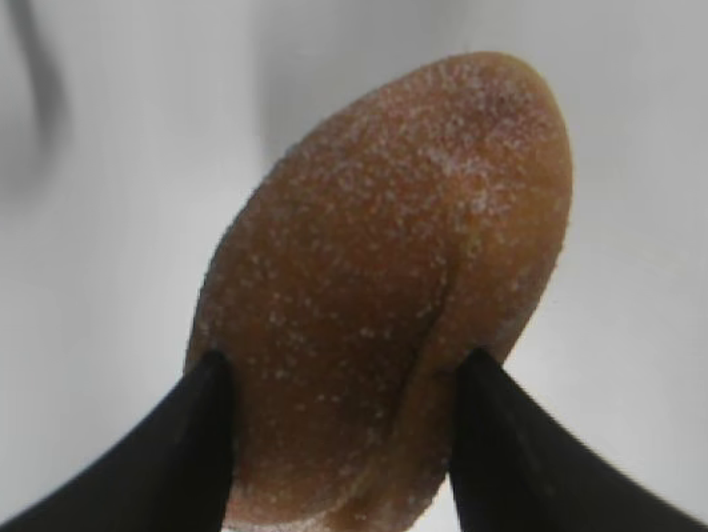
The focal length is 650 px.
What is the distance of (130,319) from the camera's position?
10.19 inches

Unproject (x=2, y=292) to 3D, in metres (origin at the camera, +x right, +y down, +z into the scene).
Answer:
(-0.139, 0.011, 0.260)

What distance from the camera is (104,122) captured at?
0.242 meters

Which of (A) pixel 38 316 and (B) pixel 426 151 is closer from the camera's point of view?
(B) pixel 426 151

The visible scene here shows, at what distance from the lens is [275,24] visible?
0.230 m

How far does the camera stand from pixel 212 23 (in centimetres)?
23.1

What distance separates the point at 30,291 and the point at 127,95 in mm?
88

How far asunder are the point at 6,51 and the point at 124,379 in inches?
5.17

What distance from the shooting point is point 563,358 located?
0.818 feet

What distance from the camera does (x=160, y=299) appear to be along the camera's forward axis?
256 mm

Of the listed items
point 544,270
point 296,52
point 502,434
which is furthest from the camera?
point 296,52

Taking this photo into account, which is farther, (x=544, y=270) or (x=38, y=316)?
(x=38, y=316)

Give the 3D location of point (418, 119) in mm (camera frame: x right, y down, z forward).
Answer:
(11, -25, 112)

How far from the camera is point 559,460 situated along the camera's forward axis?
83 mm

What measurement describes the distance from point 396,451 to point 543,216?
0.049 metres

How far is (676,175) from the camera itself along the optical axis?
231 mm

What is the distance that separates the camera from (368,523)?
0.122 m

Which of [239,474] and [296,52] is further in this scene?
[296,52]

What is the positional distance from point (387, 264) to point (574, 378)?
0.171 m

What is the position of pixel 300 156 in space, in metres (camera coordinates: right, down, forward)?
(-0.009, -0.019, 0.115)

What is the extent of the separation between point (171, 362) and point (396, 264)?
7.09 inches

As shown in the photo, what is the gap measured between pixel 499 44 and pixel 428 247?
0.477 feet

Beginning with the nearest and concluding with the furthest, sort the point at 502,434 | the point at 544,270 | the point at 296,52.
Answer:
the point at 502,434
the point at 544,270
the point at 296,52
